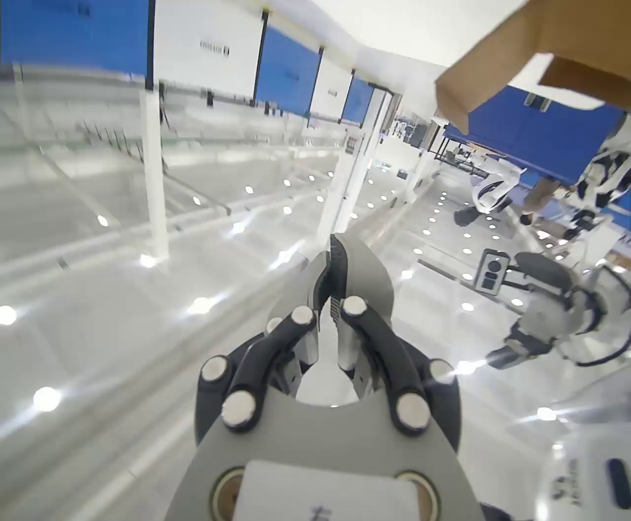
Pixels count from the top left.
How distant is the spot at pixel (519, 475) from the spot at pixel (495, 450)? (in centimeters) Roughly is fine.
38
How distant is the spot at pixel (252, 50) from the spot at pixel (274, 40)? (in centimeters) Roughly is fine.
47
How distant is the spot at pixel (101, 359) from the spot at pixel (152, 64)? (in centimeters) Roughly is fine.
371
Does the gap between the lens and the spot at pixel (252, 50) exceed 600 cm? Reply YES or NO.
NO.
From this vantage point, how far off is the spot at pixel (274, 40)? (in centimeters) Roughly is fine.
327
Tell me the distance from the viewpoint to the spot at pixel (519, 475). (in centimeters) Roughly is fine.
283
